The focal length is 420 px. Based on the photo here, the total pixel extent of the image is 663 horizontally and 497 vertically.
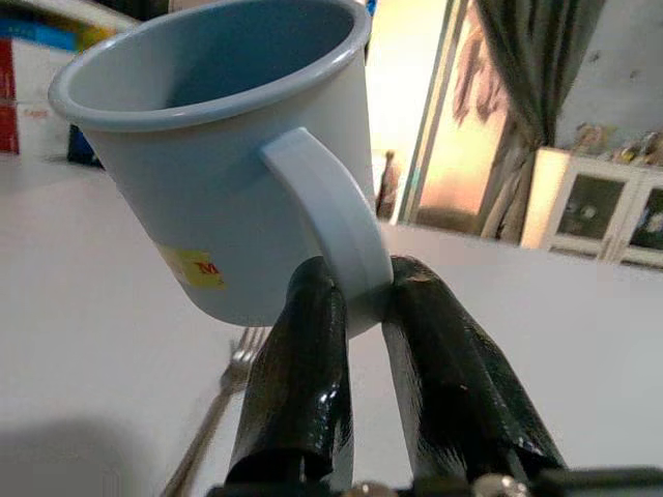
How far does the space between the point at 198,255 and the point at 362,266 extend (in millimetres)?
62

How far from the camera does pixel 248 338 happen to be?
1.018ft

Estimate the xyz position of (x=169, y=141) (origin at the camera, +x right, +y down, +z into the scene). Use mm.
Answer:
(-36, -23, 93)

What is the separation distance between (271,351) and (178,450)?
0.579 ft

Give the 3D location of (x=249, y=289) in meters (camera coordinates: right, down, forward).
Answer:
(-0.026, 0.014, 0.133)

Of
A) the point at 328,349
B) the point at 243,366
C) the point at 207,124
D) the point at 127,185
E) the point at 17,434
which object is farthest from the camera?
the point at 243,366

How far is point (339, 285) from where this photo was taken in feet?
0.278

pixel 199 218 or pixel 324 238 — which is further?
pixel 199 218

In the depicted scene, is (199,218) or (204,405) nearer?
(199,218)

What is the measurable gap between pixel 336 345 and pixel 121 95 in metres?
0.117

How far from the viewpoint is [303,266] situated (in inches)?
3.84

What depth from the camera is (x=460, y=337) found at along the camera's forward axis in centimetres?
6.7

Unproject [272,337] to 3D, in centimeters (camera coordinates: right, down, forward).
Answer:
(-1.1, 1.7, 7.5)

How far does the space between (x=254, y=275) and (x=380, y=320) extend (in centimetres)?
5.1

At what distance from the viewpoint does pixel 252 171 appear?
0.098m

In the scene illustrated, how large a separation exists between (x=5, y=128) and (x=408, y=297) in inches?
36.82

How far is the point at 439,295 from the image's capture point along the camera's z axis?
0.078m

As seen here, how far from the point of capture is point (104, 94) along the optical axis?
0.128m

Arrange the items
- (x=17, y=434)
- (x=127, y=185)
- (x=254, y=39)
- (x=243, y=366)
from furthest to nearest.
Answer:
(x=243, y=366) > (x=17, y=434) > (x=254, y=39) > (x=127, y=185)

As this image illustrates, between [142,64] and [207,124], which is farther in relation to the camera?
[142,64]

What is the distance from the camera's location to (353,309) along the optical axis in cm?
8.7

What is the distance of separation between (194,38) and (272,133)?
83mm

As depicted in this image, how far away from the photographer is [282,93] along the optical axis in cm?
8.6
